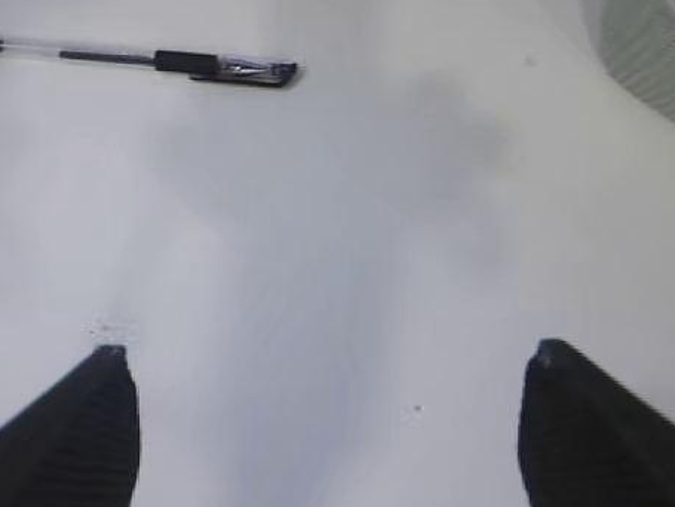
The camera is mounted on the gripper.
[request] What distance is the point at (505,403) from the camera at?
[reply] 34.0cm
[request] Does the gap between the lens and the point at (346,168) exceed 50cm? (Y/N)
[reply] N
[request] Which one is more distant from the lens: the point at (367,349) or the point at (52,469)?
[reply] the point at (367,349)
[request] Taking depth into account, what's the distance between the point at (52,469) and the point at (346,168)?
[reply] 27.4cm
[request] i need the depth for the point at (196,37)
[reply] 35.7cm
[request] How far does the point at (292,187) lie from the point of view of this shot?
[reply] 34.9cm
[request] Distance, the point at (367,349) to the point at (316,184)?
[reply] 8.2cm
